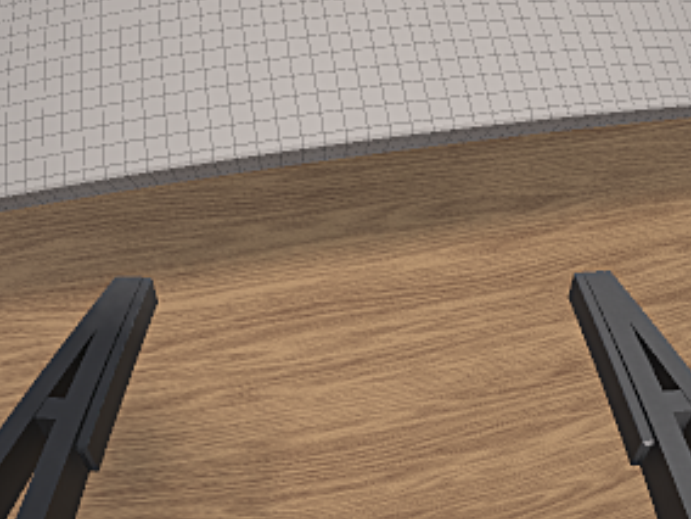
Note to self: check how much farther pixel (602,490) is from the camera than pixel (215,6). around 61.7 cm
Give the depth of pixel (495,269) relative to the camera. around 100.1 cm
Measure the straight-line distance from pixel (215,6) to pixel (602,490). around 98.0 cm
